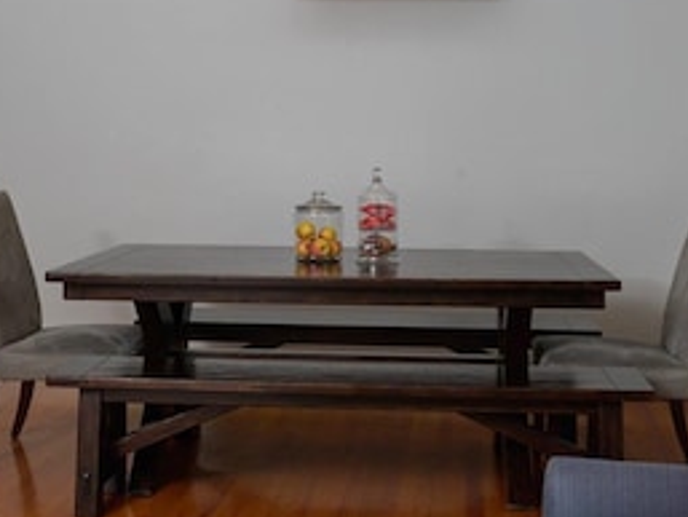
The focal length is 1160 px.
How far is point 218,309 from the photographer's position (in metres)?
5.66

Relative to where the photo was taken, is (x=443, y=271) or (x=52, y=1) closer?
(x=443, y=271)

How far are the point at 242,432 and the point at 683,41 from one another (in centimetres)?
262

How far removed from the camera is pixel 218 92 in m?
5.44

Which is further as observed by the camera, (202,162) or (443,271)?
(202,162)

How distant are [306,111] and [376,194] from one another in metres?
1.43

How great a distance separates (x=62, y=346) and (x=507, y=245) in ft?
7.19

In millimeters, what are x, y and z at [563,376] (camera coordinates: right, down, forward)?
(705, 376, 3787)

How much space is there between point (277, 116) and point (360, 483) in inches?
80.2

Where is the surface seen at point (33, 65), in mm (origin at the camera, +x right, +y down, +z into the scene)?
(-1506, -934, 5511)

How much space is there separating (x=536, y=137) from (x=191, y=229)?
1.67 meters

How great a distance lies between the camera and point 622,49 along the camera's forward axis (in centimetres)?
524

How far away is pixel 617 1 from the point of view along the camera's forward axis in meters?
5.23

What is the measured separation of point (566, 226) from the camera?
17.5 ft

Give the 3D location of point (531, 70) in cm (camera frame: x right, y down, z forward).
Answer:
(86, -86, 529)

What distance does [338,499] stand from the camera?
383 centimetres

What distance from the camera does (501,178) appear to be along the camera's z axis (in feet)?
17.5

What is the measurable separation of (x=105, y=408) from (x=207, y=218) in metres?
1.89

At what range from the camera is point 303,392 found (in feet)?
11.9

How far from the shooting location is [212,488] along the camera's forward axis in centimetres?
393
